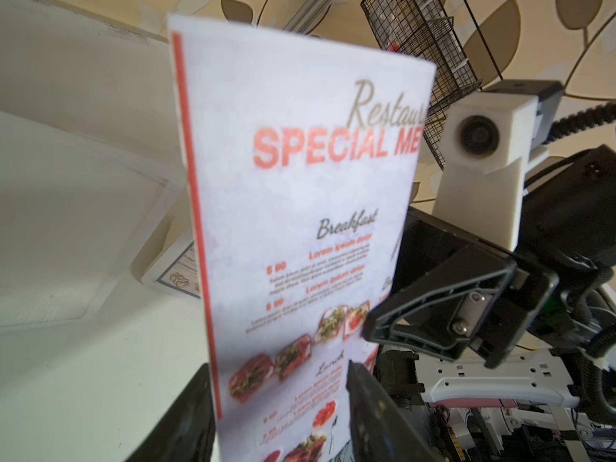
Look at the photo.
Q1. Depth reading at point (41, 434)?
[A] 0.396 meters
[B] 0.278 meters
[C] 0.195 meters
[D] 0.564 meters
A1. C

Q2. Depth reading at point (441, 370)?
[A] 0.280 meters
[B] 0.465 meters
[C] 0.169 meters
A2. B

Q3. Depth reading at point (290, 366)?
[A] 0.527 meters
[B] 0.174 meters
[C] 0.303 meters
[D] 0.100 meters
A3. D

